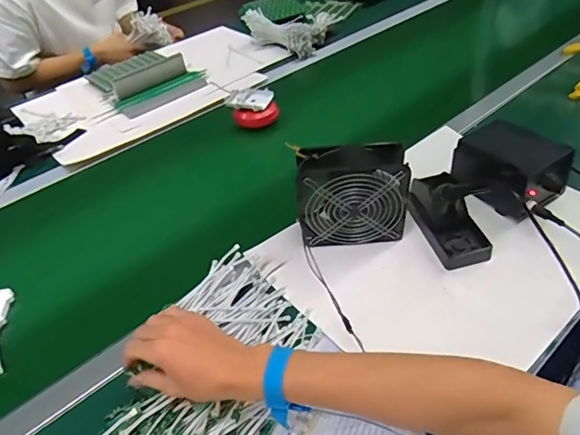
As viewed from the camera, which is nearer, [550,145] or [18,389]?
[550,145]

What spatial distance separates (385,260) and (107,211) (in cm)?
73.0

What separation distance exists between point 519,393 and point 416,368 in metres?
0.086

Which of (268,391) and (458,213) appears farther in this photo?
(458,213)

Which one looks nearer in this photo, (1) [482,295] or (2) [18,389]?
(1) [482,295]

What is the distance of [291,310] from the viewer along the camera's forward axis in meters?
0.621

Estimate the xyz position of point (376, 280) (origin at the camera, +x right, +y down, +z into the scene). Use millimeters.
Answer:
(126, 91, 672)

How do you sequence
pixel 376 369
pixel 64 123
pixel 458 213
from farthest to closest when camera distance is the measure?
pixel 64 123 > pixel 458 213 > pixel 376 369

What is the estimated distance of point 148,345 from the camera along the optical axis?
18.76 inches

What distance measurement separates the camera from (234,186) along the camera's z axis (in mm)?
1150

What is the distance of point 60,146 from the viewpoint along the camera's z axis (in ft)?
3.113

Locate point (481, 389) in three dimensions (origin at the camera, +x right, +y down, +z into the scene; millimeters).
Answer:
(161, 145, 381)

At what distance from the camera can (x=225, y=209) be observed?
3.852ft

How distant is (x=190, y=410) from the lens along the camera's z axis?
516 millimetres

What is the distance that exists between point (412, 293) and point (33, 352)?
0.862 metres

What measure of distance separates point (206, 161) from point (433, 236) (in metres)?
0.633

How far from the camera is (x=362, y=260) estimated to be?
0.682 meters

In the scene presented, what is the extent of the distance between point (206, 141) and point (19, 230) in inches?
17.37

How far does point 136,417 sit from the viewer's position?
520mm

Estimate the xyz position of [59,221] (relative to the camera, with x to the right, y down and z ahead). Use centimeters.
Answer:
(-51.5, 1.0, 108.7)

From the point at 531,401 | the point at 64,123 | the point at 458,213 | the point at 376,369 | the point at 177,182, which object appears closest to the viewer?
the point at 531,401

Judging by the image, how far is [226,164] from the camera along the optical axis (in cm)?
112.5

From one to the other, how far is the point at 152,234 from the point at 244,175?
270 mm
